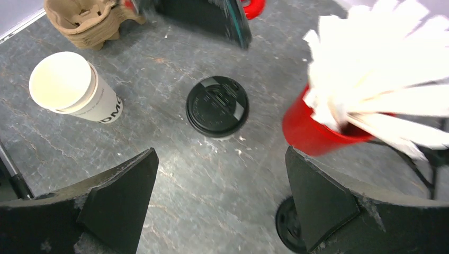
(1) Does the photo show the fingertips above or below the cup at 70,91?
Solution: below
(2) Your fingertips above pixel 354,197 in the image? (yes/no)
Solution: yes
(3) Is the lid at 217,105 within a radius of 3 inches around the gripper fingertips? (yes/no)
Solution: no
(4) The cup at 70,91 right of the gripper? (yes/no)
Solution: no
